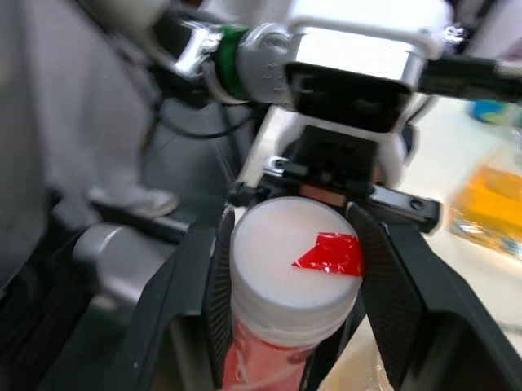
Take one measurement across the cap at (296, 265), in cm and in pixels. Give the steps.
Physical size ≈ 4.4 cm
Opposite edges: (296, 197), (296, 345)
Apparent size = 345 - 197 = 148 px
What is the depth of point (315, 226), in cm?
9.3
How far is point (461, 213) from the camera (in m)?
0.349
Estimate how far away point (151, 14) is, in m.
0.239
